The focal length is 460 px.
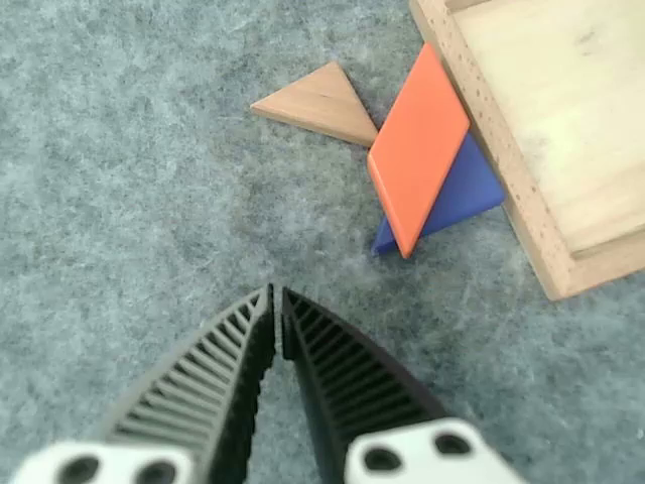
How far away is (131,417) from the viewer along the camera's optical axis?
0.272 ft

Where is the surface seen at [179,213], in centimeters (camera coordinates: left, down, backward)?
(4.1, -0.7, -14.1)

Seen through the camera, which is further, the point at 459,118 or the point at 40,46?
the point at 40,46

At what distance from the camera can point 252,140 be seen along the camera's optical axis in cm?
14.5

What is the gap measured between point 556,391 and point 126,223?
13.9 cm

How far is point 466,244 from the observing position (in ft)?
0.465

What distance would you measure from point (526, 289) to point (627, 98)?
71 mm

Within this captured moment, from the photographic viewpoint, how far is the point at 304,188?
0.470ft

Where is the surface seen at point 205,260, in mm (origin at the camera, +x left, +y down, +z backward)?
(32, 7, -139)

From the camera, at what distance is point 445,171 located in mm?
124

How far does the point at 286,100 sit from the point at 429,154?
4.8cm

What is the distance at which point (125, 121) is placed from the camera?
14.7 cm

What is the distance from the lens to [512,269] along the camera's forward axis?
141 mm

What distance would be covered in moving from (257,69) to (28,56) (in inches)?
3.00

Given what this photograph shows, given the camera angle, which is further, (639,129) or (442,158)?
(639,129)

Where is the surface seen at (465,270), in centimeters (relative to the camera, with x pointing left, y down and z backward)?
(-4.7, 1.0, -14.1)

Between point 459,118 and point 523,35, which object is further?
point 523,35

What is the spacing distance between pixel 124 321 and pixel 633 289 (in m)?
0.154

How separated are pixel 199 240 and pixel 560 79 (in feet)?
0.411

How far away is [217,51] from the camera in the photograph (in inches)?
5.91

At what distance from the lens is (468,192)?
0.135 m
